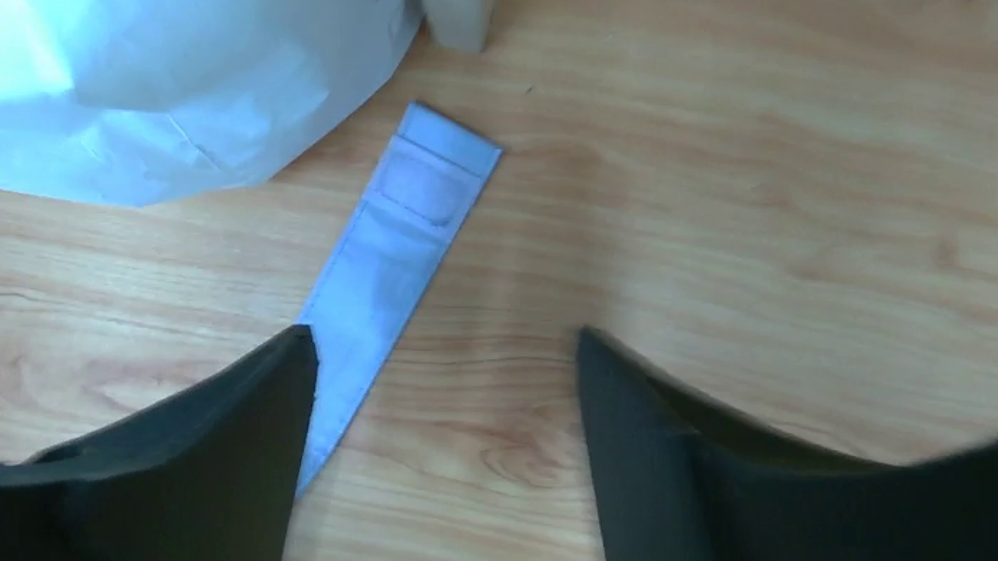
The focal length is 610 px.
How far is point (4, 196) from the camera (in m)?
0.19
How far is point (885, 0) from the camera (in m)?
0.17
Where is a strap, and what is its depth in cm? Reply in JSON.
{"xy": [395, 246], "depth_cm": 18.5}
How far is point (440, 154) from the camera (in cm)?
18.1
